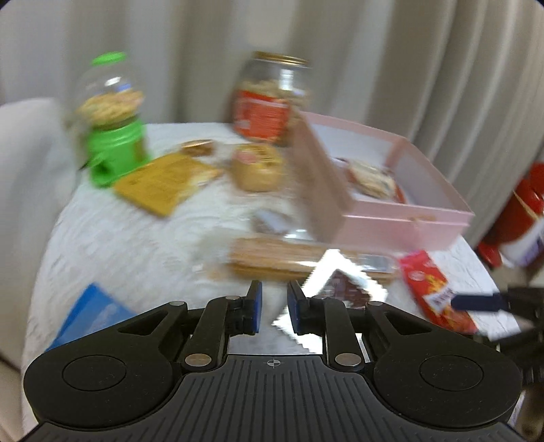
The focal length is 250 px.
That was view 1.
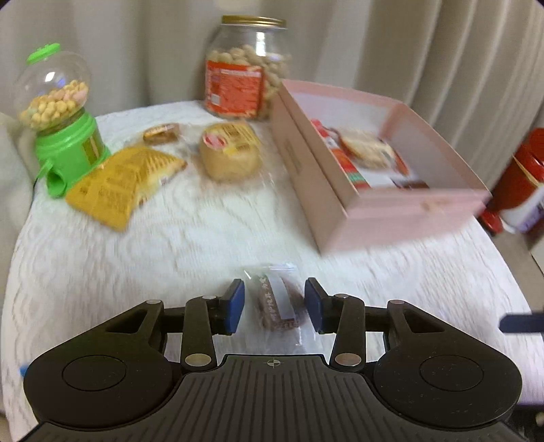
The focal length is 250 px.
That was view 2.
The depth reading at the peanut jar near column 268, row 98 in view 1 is 0.336 metres.
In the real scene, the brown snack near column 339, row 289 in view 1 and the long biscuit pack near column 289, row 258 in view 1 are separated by 0.046 metres, point to point.
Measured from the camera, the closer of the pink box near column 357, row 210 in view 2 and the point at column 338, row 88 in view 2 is the pink box near column 357, row 210 in view 2.
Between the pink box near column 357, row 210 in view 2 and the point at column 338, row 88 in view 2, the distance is 0.210 metres.
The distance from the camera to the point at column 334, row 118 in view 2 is 0.320 metres.
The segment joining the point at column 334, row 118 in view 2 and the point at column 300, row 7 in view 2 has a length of 0.193 metres.
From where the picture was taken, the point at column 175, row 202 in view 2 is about 0.211 metres away.
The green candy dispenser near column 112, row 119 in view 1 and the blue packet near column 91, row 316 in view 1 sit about 0.191 metres from each other.
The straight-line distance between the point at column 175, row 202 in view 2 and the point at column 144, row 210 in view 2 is 0.029 metres.
